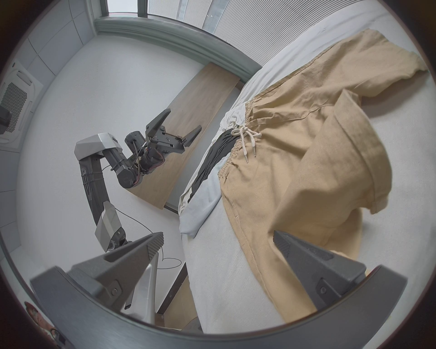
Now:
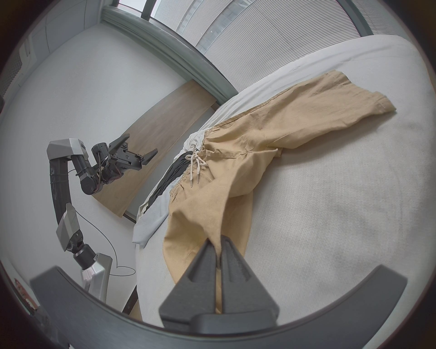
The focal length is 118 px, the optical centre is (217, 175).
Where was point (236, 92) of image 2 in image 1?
[260, 66]
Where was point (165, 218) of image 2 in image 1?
[217, 202]
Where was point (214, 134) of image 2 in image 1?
[260, 102]
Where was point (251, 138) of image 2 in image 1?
[325, 90]
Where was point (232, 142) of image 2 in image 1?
[290, 105]
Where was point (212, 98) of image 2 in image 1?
[235, 77]
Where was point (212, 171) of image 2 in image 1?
[276, 138]
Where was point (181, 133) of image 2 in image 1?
[211, 117]
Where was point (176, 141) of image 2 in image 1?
[208, 126]
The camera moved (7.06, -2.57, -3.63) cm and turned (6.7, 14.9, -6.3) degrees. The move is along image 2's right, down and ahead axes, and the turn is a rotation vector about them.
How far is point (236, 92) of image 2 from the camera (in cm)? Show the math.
Match in image 1: (260, 66)
Lens distortion: too large to triangulate
Depth: about 107.6 cm
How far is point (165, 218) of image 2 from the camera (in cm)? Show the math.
Match in image 1: (217, 202)
Lens distortion: too large to triangulate
Depth: about 34.4 cm
